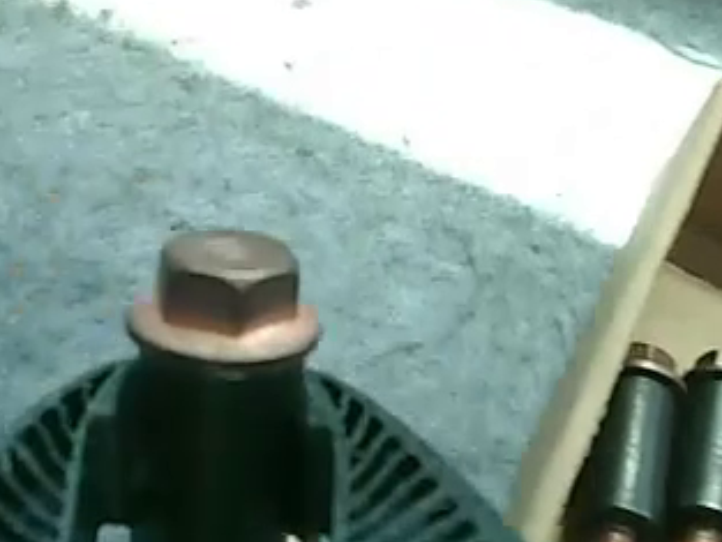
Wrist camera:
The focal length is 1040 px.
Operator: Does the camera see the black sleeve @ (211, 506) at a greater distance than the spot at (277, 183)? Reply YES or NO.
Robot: NO.
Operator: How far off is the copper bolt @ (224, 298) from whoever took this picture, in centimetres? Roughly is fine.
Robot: 11 cm.
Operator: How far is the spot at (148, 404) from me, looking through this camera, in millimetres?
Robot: 114 mm.
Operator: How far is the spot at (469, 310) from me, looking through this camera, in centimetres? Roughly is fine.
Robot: 27 cm.
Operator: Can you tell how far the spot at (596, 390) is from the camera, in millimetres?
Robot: 195 mm.
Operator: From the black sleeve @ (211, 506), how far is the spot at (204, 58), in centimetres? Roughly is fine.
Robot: 21 cm.
